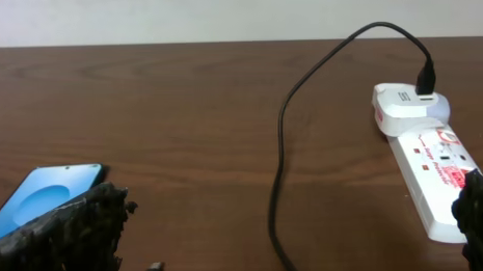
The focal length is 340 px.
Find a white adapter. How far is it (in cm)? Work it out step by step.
Position in the image: (434, 160)
Edge pixels: (402, 171), (461, 145)
Apparent size = sqrt((461 - 402)^2 + (171 - 145)^2) = 64 px
True size: about 6.1 cm
Depth = focal length * true size / apparent size = 340 * 6.1 / 64 = 32.4 cm
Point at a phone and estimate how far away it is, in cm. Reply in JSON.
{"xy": [53, 184], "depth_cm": 31.6}
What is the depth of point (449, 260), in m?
0.248
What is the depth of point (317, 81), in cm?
48.6
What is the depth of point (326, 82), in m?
0.482
